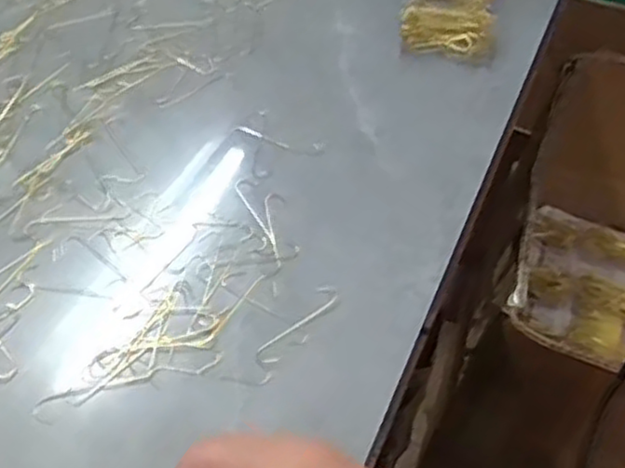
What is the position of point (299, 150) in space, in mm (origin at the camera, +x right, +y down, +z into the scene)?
(-9, -59, 513)

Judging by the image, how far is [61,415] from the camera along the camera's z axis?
376mm

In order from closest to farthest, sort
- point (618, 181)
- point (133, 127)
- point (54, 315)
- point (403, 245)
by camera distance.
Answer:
point (54, 315), point (403, 245), point (133, 127), point (618, 181)

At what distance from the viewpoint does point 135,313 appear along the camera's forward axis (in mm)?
421

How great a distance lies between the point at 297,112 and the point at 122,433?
10.49 inches

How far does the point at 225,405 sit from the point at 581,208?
24.07 inches

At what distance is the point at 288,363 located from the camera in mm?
402

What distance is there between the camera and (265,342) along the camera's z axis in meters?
0.409

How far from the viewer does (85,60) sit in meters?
0.556

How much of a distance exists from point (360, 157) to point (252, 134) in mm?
78

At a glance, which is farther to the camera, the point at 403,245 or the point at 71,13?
the point at 71,13

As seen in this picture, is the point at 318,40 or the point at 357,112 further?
the point at 318,40

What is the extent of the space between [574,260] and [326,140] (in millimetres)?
429

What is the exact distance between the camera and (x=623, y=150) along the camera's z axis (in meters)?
0.776

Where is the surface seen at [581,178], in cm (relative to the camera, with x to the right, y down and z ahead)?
(30.1, -6.3, 82.3)

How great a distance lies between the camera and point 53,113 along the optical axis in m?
0.522

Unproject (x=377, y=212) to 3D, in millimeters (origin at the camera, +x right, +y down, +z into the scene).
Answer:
(42, -14, 477)

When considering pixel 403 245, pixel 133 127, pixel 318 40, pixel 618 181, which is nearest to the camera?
pixel 403 245

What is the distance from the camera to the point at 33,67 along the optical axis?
54.5cm

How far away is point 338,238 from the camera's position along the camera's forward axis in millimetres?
466

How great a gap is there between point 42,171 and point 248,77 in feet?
0.564

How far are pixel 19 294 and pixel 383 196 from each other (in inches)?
9.18

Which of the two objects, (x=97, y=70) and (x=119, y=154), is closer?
(x=119, y=154)
